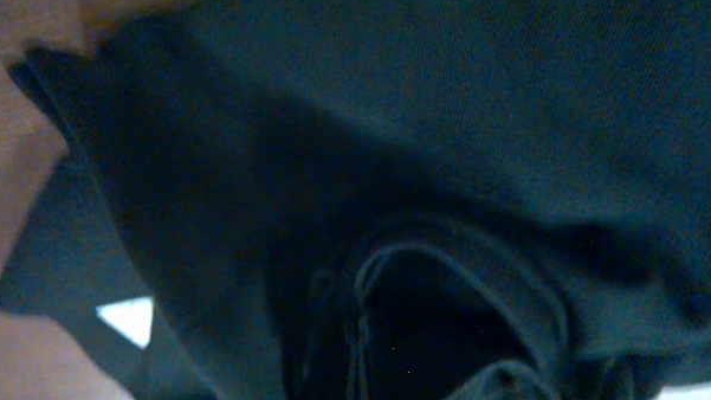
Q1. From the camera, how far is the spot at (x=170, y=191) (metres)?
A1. 0.137 metres

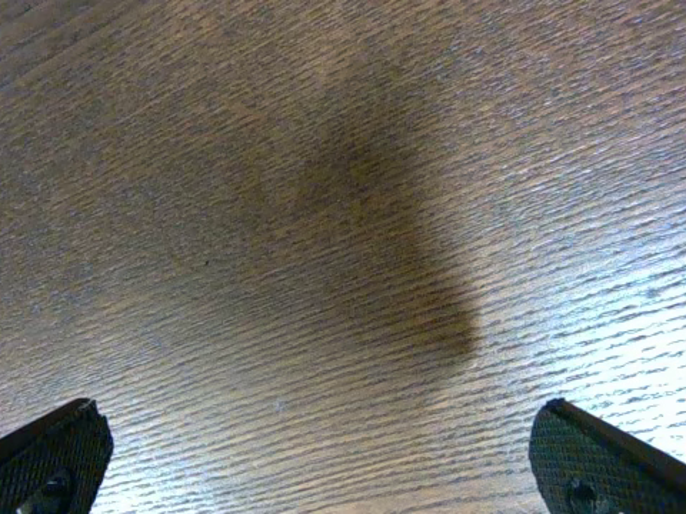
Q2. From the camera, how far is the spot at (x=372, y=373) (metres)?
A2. 0.125 metres

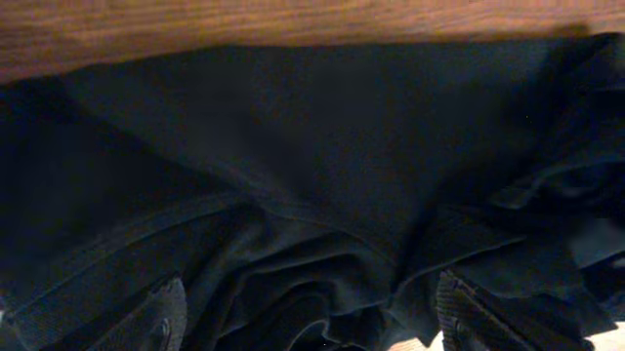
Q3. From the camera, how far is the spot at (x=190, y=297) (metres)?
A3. 0.131 metres

